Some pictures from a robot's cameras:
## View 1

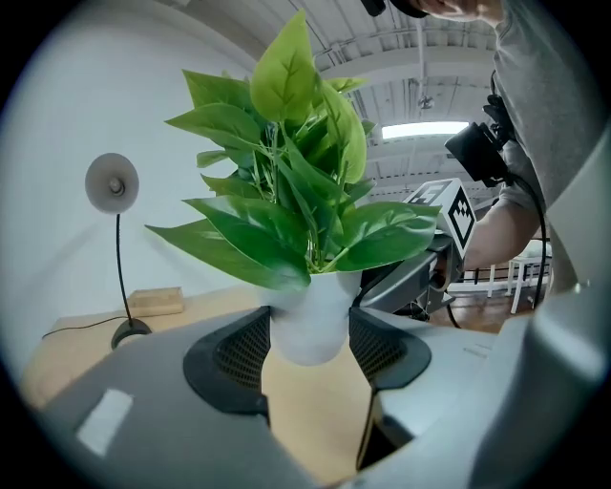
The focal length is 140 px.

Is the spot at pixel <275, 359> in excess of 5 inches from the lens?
yes
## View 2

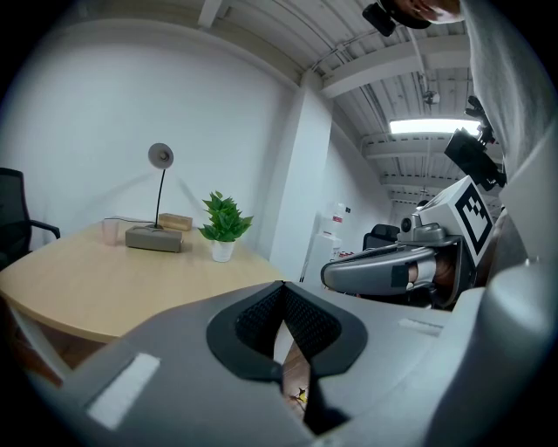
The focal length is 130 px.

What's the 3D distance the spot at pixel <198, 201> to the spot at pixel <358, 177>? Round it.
107 inches
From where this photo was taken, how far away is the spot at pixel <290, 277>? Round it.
Roughly 52 inches from the viewpoint.
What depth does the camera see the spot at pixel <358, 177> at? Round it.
The depth is 92 inches.
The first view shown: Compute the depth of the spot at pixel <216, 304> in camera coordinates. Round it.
The depth is 21 inches.
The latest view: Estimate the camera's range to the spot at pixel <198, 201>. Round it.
About 37 inches from the camera.
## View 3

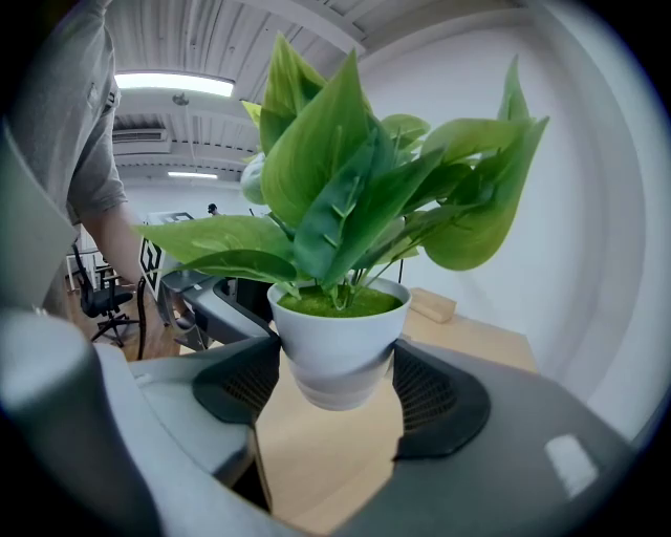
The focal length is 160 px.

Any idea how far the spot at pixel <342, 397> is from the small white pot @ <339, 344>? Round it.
Just about 2 inches.
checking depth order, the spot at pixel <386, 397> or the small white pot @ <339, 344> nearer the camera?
The small white pot @ <339, 344>, I think.
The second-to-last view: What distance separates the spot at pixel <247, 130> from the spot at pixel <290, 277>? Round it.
Roughly 59 inches in a straight line.
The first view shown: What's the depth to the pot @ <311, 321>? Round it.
The pot @ <311, 321> sits about 3 inches away.
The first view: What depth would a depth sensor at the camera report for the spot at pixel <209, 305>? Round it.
About 20 inches from the camera.
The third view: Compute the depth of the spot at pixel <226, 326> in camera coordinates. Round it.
The spot at pixel <226, 326> sits about 4 inches away.
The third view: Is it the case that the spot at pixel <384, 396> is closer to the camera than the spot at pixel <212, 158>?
yes
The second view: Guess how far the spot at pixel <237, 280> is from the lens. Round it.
I'd say 16 inches.
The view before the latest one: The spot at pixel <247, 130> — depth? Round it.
Depth: 41 inches.
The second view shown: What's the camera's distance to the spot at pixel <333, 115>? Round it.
I'd say 61 inches.
